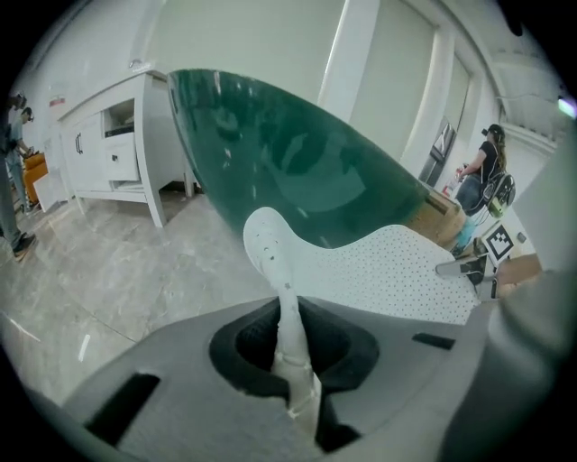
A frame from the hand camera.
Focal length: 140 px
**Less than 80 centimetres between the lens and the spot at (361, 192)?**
Yes

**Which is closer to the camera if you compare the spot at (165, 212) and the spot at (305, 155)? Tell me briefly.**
The spot at (305, 155), by the look of it.

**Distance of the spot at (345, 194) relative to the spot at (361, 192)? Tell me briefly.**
That's roughly 5.5 centimetres.

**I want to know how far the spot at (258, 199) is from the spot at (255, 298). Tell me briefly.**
Just about 35.7 centimetres.

